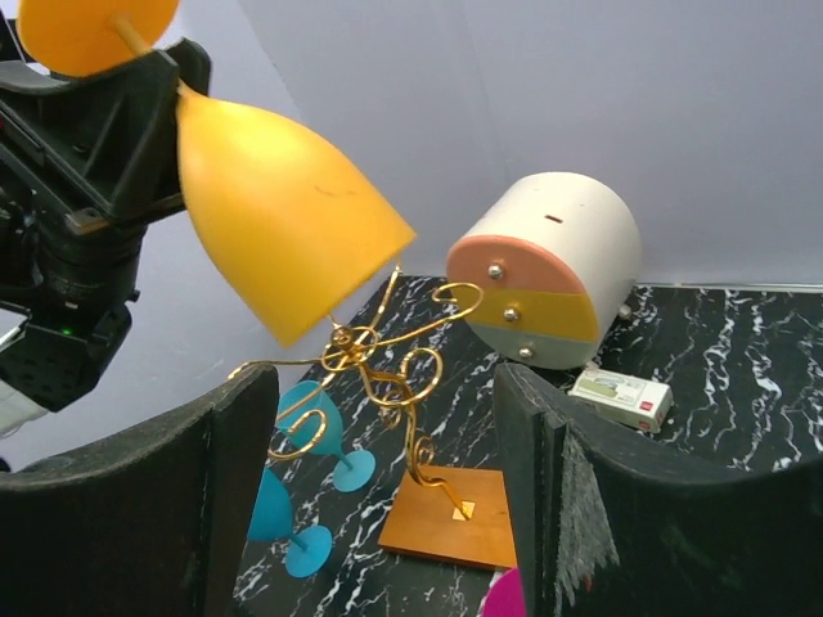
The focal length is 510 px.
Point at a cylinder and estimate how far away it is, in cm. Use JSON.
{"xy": [553, 256], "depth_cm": 60.0}
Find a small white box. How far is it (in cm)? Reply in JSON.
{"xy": [633, 401], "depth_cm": 62.8}
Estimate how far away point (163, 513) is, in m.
0.077
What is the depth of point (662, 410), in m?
0.620
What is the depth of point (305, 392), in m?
0.725
